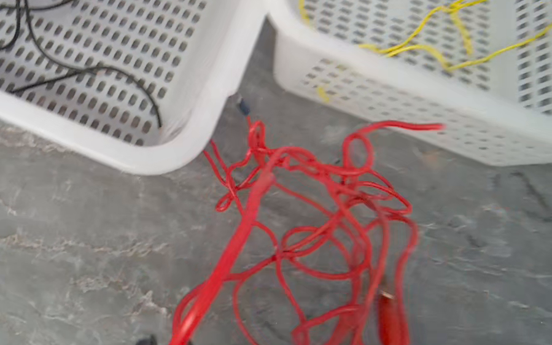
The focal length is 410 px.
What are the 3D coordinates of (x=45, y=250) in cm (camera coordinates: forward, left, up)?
(26.2, 15.8, -5.3)

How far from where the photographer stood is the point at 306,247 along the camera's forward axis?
324mm

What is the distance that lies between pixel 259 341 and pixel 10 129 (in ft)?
0.759

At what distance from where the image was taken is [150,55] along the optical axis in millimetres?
330

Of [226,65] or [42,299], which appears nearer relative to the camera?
[226,65]

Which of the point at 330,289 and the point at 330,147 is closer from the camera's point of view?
the point at 330,289

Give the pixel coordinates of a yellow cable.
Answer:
(453, 12)

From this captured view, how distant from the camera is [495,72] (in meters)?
0.423

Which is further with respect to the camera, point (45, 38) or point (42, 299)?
point (45, 38)

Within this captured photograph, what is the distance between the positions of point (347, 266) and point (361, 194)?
0.052 m

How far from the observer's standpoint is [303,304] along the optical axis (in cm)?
31.0

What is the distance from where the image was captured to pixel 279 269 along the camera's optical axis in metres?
0.311

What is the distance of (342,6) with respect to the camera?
400 millimetres

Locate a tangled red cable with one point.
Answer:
(391, 329)

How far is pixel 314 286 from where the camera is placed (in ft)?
1.037

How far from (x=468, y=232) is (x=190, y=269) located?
212 millimetres

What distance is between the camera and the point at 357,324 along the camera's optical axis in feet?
1.030

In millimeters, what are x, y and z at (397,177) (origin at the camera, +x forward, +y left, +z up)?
(366, -89, -2)

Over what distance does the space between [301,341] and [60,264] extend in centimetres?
16.9
